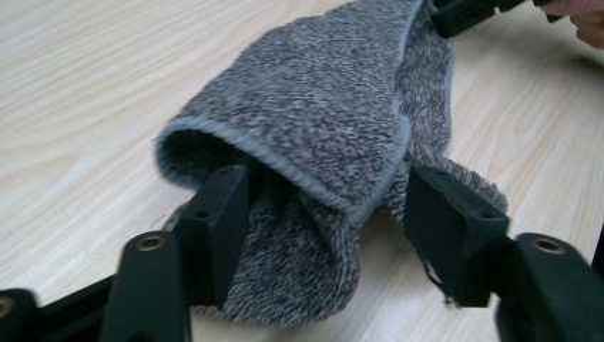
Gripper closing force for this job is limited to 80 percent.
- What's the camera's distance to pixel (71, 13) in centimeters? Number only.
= 21.7
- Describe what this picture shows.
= A crumpled dark grey cloth with a lighter edge lies on a pale wood-grain surface, with black gripper jaws in the foreground and part of another black device and a hand at the top right.
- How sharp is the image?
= Somewhat blurry
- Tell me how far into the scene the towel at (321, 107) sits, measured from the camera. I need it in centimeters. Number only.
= 12.6
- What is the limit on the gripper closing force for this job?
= The gripper closing force is limited to 80 percent.
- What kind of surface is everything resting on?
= It is a light surface with a wood-grain pattern.
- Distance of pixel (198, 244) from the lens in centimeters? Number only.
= 6.9
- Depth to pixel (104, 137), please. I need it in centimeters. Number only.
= 16.9
